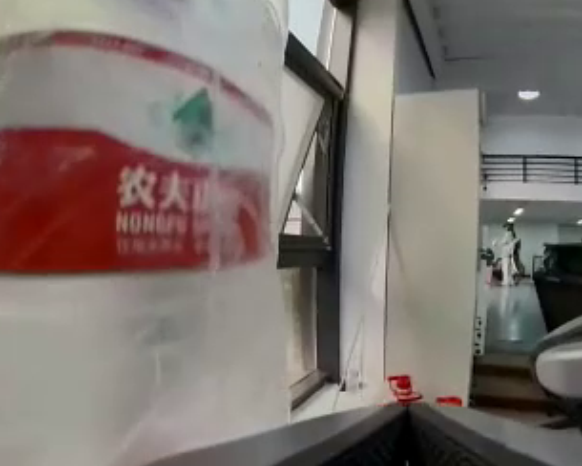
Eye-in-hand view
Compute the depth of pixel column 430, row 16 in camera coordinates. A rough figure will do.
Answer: 162 centimeters
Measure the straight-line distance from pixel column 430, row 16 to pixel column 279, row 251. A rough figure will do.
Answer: 190 centimeters
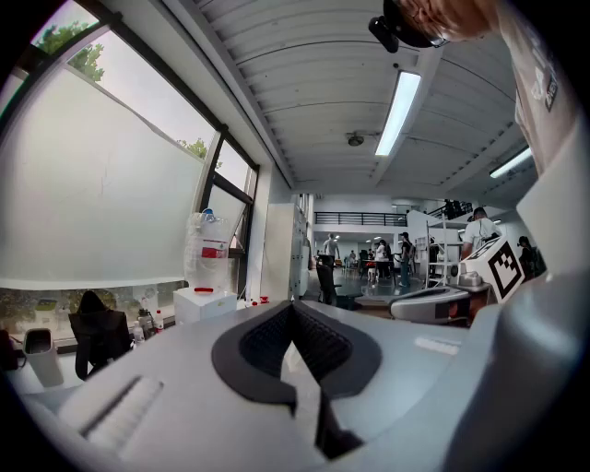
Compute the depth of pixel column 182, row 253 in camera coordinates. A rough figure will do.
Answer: 108 centimeters
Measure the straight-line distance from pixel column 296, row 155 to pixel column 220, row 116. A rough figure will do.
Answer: 146 centimeters
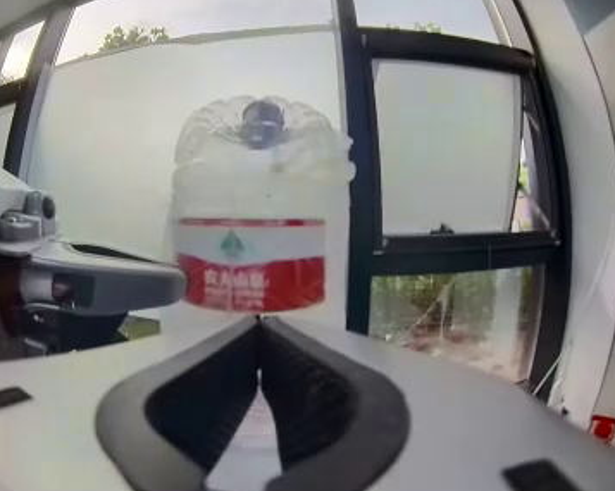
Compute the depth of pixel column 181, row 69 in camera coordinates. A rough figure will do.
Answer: 83 centimeters
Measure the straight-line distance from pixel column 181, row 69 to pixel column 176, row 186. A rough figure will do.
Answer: 92 centimeters
